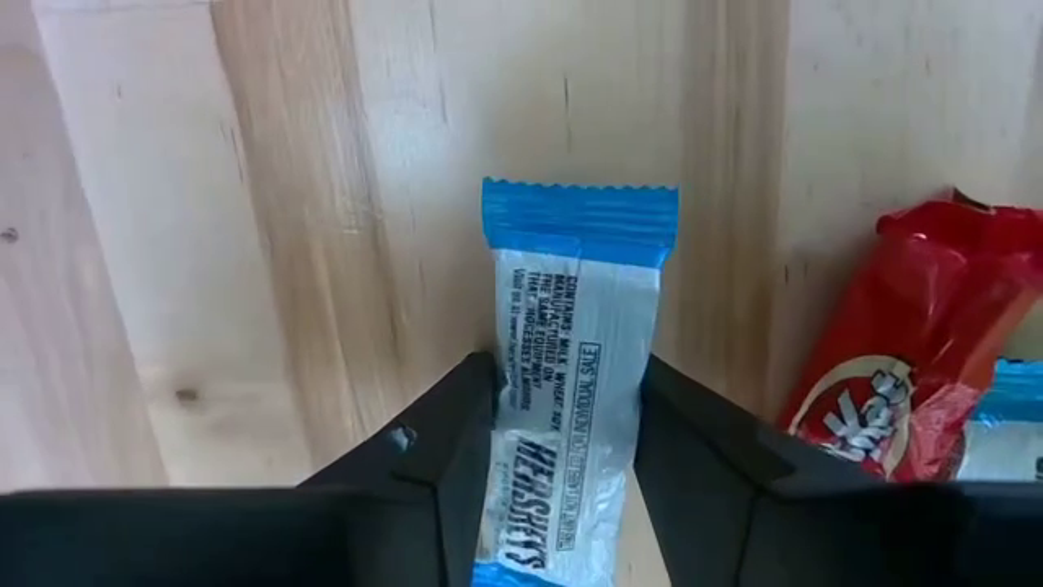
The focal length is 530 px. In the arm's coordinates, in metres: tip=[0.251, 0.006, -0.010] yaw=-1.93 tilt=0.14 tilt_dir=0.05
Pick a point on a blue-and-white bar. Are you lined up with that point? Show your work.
Blue-and-white bar: at (563, 473)
Going straight down, the gripper lands at: (569, 380)
Offset right in the picture: about -0.001 m
Offset up in the picture: about -0.011 m
Picture right, in the arm's axes = (cos(yaw), sin(yaw)) = (cos(-1.93), sin(-1.93)) = (-0.352, -0.936)
Picture up, in the arm's axes = (-sin(yaw), cos(yaw)) = (0.936, -0.352)
Move = offset right * picture right + offset up * picture up = -0.001 * (-0.352, -0.936) + (-0.011) * (0.936, -0.352) = (-0.010, 0.005) m
New position = tip + move = (0.251, 0.006) + (-0.010, 0.005) = (0.241, 0.011) m
Length of the move = sqrt((-0.010)^2 + 0.005^2) = 0.011 m
Lined up (within 0.02 m)? 0.011 < 0.02, so yes
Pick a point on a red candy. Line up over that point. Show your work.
Red candy: at (905, 367)
Going straight down, the gripper lands at: (569, 380)
Offset right in the picture: about 0.057 m
Offset up in the picture: about 0.010 m
Picture right, in the arm's axes = (cos(yaw), sin(yaw)) = (cos(-1.93), sin(-1.93)) = (-0.352, -0.936)
Picture up, in the arm's axes = (-sin(yaw), cos(yaw)) = (0.936, -0.352)
Move = offset right * picture right + offset up * picture up = 0.057 * (-0.352, -0.936) + 0.010 * (0.936, -0.352) = (-0.011, -0.057) m
New position = tip + move = (0.251, 0.006) + (-0.011, -0.057) = (0.240, -0.051) m
Length of the move = sqrt((-0.011)^2 + (-0.057)^2) = 0.058 m
Lined up already (within 0.02 m)? 0.058 >= 0.02, so no
